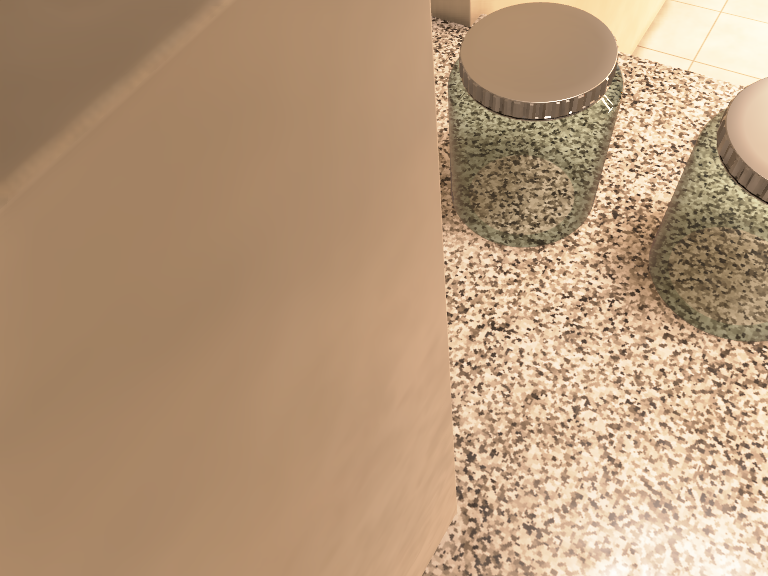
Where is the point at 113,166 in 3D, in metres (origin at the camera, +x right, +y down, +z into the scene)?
(-0.035, -0.016, 0.080)

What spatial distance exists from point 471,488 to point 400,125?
1.765 ft

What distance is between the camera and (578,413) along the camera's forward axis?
2.127 ft

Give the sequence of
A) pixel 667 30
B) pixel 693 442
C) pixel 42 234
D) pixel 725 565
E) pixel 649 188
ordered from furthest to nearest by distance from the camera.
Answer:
pixel 667 30 > pixel 649 188 > pixel 693 442 > pixel 725 565 > pixel 42 234

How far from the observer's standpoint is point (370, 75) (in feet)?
0.407

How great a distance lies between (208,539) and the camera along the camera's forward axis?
0.488 ft

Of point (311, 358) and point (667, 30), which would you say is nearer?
point (311, 358)

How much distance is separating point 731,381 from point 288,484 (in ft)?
2.003

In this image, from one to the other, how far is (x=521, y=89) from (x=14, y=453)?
0.580 m

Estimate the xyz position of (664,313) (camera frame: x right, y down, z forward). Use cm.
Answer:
(31.2, 2.8, 69.7)

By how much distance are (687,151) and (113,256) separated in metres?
0.863

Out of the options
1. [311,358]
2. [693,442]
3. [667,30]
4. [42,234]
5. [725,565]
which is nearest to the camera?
[42,234]

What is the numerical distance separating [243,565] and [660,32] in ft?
8.495

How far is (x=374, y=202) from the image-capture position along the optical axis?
15.0 cm

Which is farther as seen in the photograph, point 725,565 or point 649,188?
point 649,188

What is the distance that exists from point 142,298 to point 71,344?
0.012 meters

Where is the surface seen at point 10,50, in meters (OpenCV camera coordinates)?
(-0.049, -0.031, 0.083)

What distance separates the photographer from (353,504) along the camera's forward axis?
24.6cm

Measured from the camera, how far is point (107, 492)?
108 millimetres

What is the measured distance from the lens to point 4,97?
0.078 metres

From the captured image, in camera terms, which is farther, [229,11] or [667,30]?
[667,30]

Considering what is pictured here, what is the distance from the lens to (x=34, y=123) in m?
0.074

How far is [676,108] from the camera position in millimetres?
855
